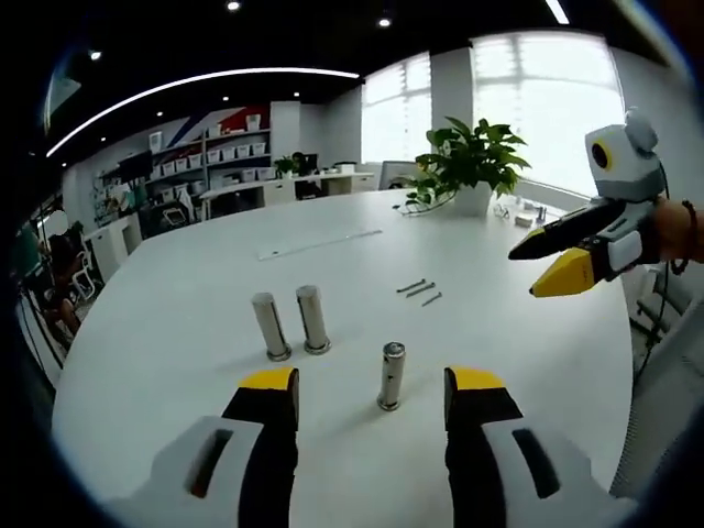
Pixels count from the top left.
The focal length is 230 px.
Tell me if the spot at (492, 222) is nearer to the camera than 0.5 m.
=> no
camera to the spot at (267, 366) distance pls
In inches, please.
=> 7.6 in
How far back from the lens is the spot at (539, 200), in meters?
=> 1.809 m
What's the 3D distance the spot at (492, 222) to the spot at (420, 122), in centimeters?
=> 295.7 cm
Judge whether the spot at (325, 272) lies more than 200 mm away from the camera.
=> yes
